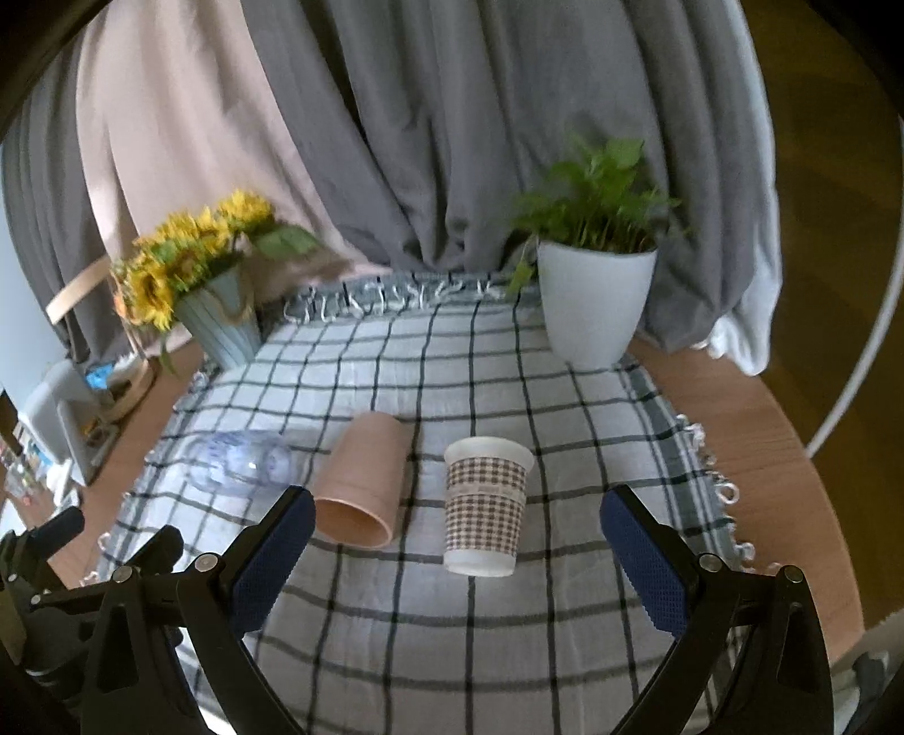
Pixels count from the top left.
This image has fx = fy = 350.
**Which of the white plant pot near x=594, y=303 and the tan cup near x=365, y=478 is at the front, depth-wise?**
The tan cup.

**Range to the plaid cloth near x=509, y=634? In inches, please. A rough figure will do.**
8 in.

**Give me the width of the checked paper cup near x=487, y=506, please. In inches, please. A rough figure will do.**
2 in.

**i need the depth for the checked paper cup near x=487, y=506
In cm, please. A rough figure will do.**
23 cm.

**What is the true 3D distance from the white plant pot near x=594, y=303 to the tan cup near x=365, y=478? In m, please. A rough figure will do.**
0.28 m.

